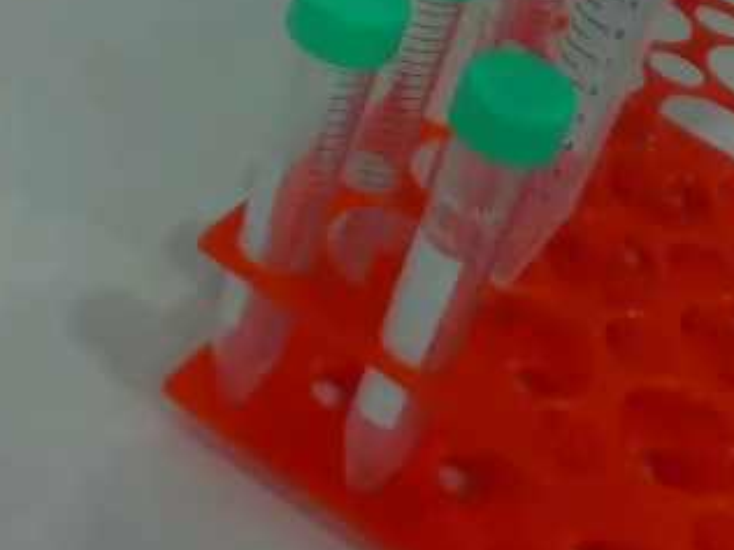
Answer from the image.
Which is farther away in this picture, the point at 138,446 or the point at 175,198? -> The point at 175,198.
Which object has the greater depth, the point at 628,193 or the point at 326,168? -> The point at 628,193.
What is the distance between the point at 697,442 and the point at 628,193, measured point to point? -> 84 mm.
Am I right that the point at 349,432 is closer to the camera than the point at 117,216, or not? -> Yes.
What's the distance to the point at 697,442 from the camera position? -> 296 mm.
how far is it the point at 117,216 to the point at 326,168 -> 103 mm.
